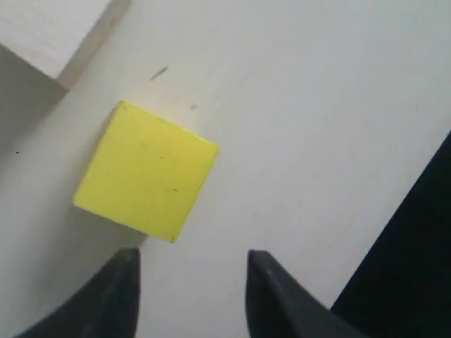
| the bright yellow cube @ (149, 167) est. width | 5.9 cm |
| estimated depth of the bright yellow cube @ (149, 167) | 20.9 cm |
